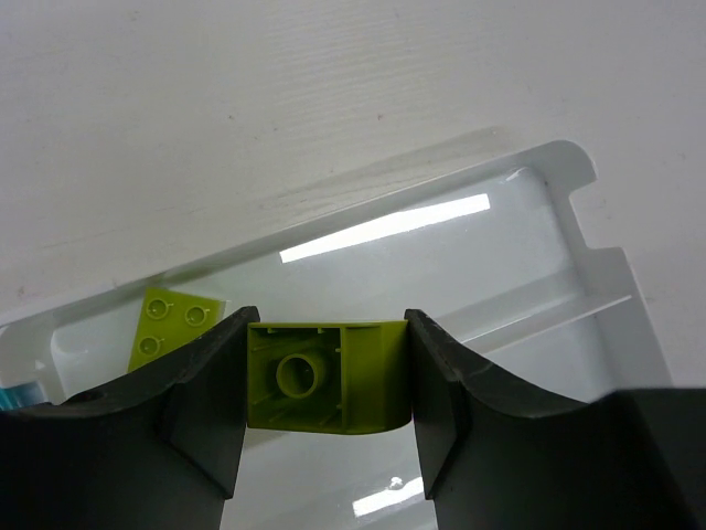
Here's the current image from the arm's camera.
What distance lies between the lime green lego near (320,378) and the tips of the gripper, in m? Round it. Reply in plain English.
The lime green lego near (320,378) sits 0.03 m from the gripper's fingertips.
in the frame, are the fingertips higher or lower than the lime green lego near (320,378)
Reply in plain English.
In the frame, the fingertips appear higher than the lime green lego near (320,378).
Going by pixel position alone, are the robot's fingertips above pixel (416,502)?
Yes.
